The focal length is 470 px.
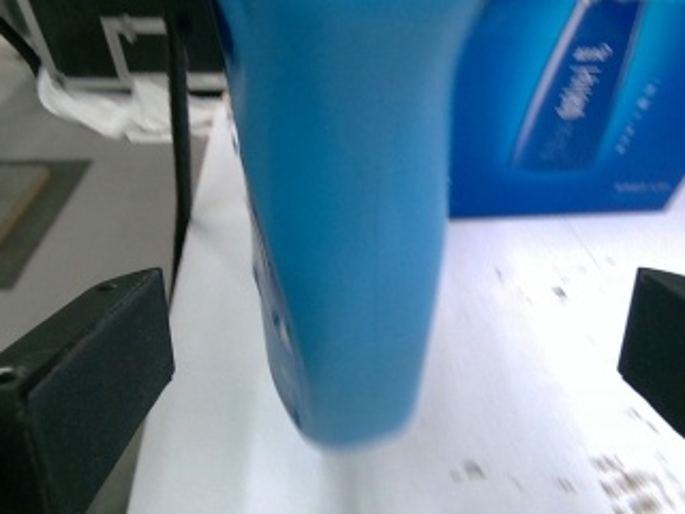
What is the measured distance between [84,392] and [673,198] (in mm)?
436

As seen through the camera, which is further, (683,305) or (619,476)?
(619,476)

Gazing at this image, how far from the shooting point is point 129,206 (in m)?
1.53

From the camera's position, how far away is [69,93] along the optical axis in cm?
202.6

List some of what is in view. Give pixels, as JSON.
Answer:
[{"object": "bottle", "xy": [349, 215]}]

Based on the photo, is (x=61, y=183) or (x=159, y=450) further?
(x=61, y=183)

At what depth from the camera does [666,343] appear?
0.267 feet

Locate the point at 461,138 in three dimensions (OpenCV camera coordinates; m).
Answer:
(0.082, -0.082, 0.318)

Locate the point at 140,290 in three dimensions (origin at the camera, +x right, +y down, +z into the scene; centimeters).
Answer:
(-3.6, 0.6, 8.3)

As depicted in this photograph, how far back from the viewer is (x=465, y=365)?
26.9cm

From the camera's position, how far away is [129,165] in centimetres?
170.3

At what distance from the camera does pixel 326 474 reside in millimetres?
223

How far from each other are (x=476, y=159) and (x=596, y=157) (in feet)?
0.29

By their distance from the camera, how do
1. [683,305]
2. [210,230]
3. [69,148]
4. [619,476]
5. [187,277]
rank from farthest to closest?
1. [69,148]
2. [210,230]
3. [187,277]
4. [619,476]
5. [683,305]

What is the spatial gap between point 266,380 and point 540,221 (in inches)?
9.76

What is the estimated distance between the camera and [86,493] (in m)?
0.07

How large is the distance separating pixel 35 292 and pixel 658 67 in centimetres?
141.8

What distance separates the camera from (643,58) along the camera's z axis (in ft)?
0.93
